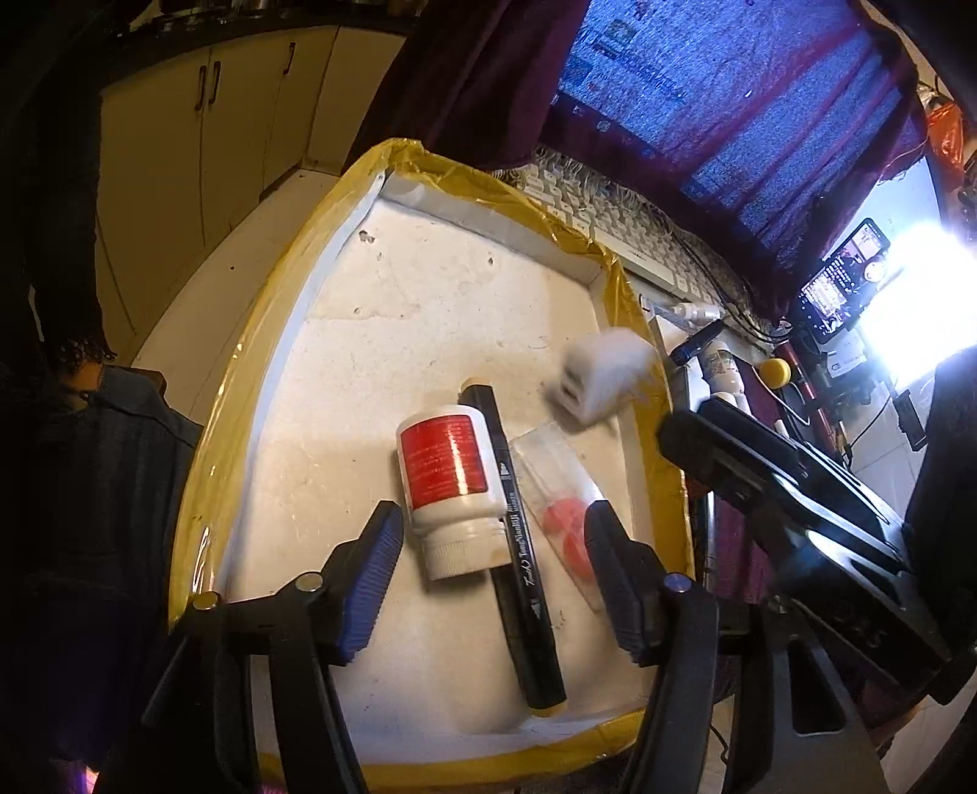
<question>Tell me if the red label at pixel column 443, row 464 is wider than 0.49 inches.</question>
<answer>Yep.</answer>
